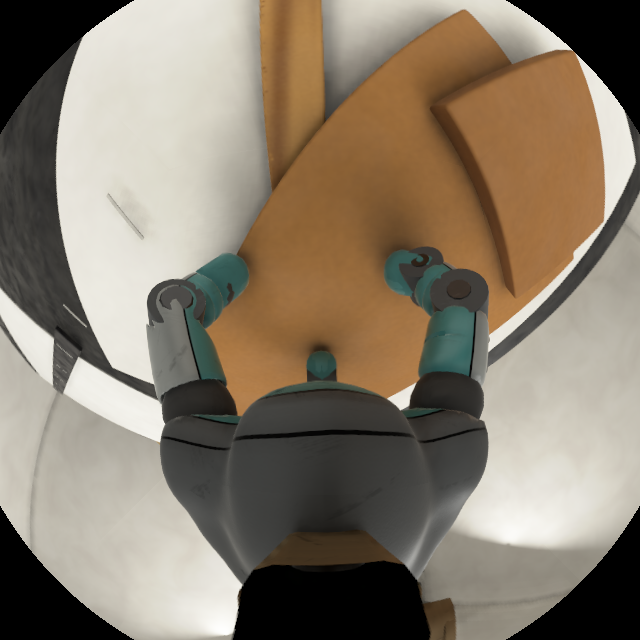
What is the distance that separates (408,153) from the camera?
7.3 cm

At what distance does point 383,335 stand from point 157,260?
17.7cm

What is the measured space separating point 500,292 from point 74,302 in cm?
43.2

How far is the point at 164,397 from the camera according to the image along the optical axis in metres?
0.05

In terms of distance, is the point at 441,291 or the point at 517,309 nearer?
the point at 441,291

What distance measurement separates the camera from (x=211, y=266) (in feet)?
0.29

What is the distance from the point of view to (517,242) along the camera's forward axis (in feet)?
0.28

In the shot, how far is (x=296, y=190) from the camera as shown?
8.6cm

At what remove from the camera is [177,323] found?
0.06m

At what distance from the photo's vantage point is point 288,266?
0.12 metres

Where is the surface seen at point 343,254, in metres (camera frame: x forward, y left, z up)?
(0.112, -0.012, 0.034)

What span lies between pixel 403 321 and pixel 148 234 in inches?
7.45

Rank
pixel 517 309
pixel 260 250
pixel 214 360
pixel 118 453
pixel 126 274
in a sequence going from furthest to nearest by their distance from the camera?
pixel 118 453
pixel 517 309
pixel 126 274
pixel 260 250
pixel 214 360

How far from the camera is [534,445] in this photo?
3.305 ft

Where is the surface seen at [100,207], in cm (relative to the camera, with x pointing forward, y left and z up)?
(8.7, 15.4, 7.9)

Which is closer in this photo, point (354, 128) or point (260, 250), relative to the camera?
point (354, 128)

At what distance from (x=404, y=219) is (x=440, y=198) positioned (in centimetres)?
2.3

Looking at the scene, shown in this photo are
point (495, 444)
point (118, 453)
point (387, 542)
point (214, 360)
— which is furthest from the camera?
point (495, 444)

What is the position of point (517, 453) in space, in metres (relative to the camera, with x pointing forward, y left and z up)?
(1.118, -1.688, -1.141)

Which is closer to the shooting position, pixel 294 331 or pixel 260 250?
pixel 260 250

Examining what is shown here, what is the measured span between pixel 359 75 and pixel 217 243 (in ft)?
0.41

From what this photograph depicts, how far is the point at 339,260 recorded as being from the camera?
0.11m

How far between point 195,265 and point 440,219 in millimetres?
153
